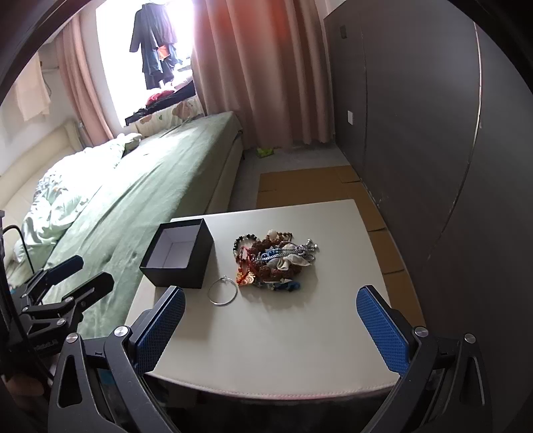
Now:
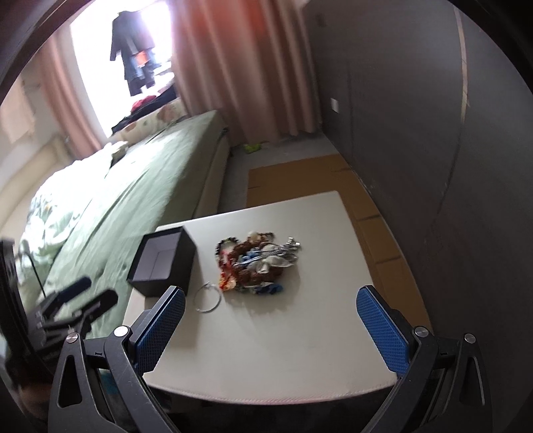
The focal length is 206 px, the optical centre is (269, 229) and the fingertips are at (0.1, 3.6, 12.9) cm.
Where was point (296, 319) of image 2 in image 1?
[311, 318]
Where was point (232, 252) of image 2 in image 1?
[252, 248]
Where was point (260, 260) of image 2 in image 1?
[280, 257]
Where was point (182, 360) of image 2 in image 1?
[193, 352]
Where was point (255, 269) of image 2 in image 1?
[276, 266]
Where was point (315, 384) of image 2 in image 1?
[328, 380]
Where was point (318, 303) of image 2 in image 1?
[334, 302]
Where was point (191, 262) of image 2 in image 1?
[207, 255]
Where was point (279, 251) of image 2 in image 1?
[298, 250]
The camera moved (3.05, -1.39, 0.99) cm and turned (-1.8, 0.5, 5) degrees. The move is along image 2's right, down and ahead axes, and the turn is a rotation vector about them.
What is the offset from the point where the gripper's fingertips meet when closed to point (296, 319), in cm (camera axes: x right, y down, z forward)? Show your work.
In image 1: (311, 318)
Lens distortion: too large to triangulate
Depth: about 25.2 cm
Right of the camera: about 3.6 cm
Down from the camera: about 12.0 cm
From the fingertips = (right, down, depth) - fingertips = (3.6, 12.0, 25.2) - (0.1, 3.6, 12.9) = (3.5, 8.4, 12.3) cm
If I closed now, would that point be between the fingertips? no
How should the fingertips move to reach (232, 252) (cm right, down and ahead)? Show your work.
In image 1: (252, 248)
Lens distortion: small
With the camera's turn undone = (252, 248) rotated by (1.8, -0.5, -5) degrees = (252, 243)
Shift in x = 252 - 232 = 20 px
Pixels from centre = 252 - 269 = -17 px
Depth = (focal length * move right - pixels from centre * move ahead) / shift = (206 * 3.05 - (-17) * 0.99) / 20 = (628.3 - (-16.83)) / 20 = 645.13 / 20 = 32.3 cm
Right of the camera = (x - centre x) * depth / focal length = (232 - 269) * 32.3 / 206 = -5.8 cm
Down from the camera = (y - centre y) * depth / focal length = (252 - 229) * 32.3 / 206 = 3.6 cm
From the fingertips = (right, down, depth) - fingertips = (-5.8, 3.6, 32.3) - (0.1, 3.6, 12.9) = (-5.9, 0.0, 19.4) cm
If I closed now, would that point be between the fingertips? no
